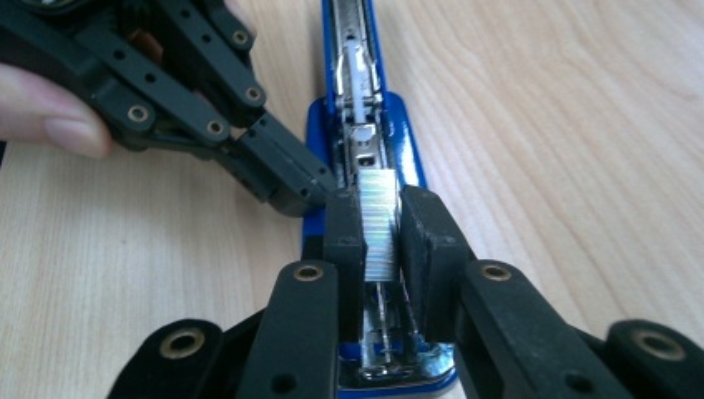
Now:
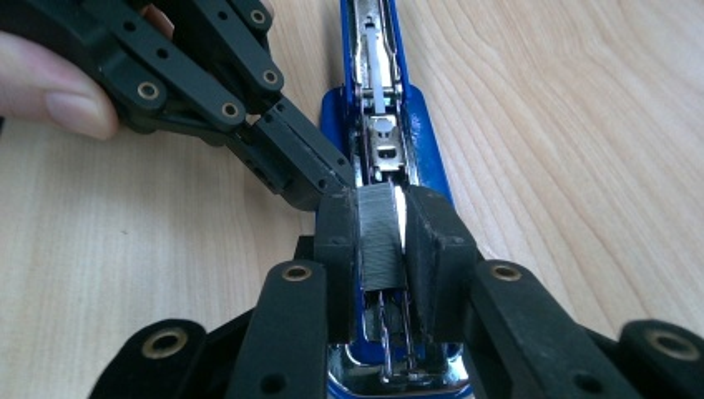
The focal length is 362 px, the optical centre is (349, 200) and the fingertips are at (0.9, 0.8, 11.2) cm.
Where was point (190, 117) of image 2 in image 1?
[178, 135]
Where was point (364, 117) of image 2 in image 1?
[345, 126]
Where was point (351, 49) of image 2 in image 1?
[332, 61]
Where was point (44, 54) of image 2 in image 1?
[41, 83]
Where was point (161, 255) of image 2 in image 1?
[159, 262]
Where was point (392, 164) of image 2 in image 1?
[371, 172]
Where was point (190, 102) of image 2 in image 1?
[177, 121]
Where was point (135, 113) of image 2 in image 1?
[127, 134]
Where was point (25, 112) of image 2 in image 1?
[26, 136]
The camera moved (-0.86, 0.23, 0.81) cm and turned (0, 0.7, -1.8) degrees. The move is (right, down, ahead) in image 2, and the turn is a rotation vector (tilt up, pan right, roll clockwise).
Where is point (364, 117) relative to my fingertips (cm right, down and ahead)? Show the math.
Match in image 1: (345, 126)
Lens distortion: small
With the camera's turn undone = (345, 126) rotated by (0, -0.7, 1.8) degrees = (343, 126)
Shift in x = 343 - 364 = -21 px
Pixels from centre = 343 - 349 = -6 px
Depth = (focal length * move right - pixels from centre * move ahead) / shift = (362 * (-0.86) - (-6) * 0.81) / (-21) = (-311.32 - (-4.86)) / (-21) = -306.46 / (-21) = 14.6 cm
Right of the camera = (x - centre x) * depth / focal length = (364 - 349) * 14.6 / 362 = 0.6 cm
Down from the camera = (y - centre y) * depth / focal length = (117 - 200) * 14.6 / 362 = -3.3 cm
Offset = (right, down, depth) - fingertips = (0.6, -3.3, 14.6) - (0.9, 0.8, 11.2) = (-0.3, -4.1, 3.4) cm
Between the fingers? no
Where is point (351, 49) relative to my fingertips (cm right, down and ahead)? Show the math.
Match in image 1: (332, 61)
Lens distortion: small
With the camera's turn undone = (332, 61) rotated by (0, -0.7, 1.8) degrees = (332, 60)
Shift in x = 332 - 351 = -19 px
Pixels from centre = 332 - 349 = -17 px
Depth = (focal length * move right - pixels from centre * move ahead) / shift = (362 * (-0.86) - (-17) * 0.81) / (-19) = (-311.32 - (-13.77)) / (-19) = -297.55 / (-19) = 15.7 cm
Right of the camera = (x - centre x) * depth / focal length = (351 - 349) * 15.7 / 362 = 0.1 cm
Down from the camera = (y - centre y) * depth / focal length = (49 - 200) * 15.7 / 362 = -6.5 cm
Offset = (right, down, depth) - fingertips = (0.1, -6.5, 15.7) - (0.9, 0.8, 11.2) = (-0.8, -7.3, 4.5) cm
Between the fingers? no
